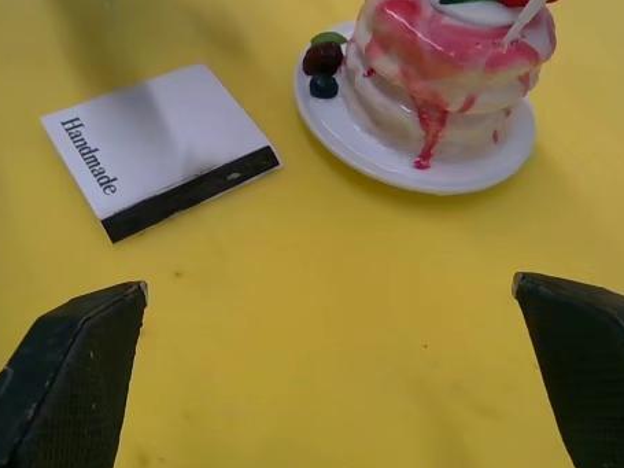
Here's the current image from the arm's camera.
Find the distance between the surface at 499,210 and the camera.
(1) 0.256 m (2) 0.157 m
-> 1
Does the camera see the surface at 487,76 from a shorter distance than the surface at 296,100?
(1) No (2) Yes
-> 2
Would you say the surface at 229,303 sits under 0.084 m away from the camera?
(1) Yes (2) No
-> 2
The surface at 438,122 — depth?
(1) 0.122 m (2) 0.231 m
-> 2
